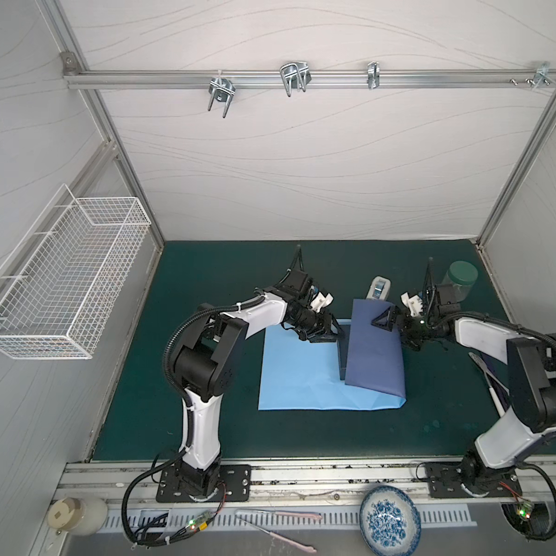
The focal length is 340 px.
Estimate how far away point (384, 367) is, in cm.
86.7
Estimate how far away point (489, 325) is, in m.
0.630
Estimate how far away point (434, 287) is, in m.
0.794
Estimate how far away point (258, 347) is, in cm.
97.1
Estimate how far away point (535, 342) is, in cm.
53.4
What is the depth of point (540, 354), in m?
0.501
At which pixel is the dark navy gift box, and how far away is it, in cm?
(343, 342), 91.3 cm
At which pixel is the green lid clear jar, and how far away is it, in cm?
(462, 275), 100.9 cm
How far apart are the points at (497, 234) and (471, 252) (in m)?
0.105
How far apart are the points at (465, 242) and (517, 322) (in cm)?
34.1
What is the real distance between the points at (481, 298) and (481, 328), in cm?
50.7
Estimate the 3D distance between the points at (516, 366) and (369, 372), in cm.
39.3
